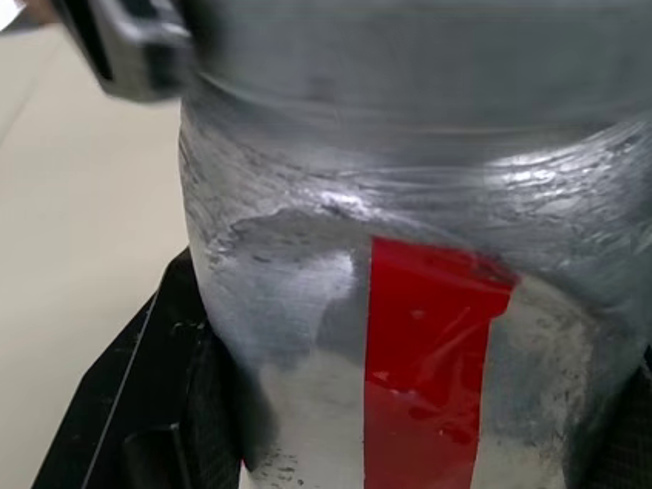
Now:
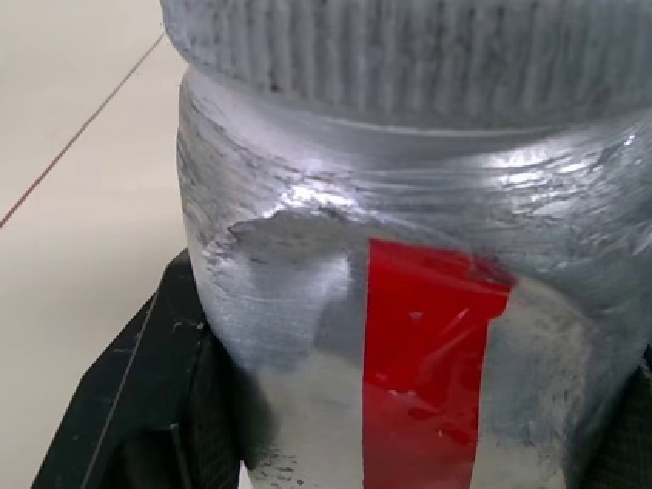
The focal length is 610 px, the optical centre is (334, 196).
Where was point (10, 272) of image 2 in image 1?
out of view
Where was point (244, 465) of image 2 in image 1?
on the gripper
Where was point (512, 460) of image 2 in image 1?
on the gripper
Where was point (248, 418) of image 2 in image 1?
on the gripper
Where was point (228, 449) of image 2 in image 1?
on the gripper
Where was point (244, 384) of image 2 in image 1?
on the gripper
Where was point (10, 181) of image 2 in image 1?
out of view
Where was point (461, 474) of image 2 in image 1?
on the gripper
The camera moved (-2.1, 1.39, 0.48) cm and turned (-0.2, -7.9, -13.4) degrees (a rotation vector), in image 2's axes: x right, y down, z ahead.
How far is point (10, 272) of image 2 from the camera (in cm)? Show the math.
Same point in image 1: out of view, so can't triangulate
Depth ≈ 25.8 cm
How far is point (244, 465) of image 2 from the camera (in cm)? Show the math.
Same point in image 1: it moves with the camera, so can't triangulate
Depth ≈ 7.6 cm
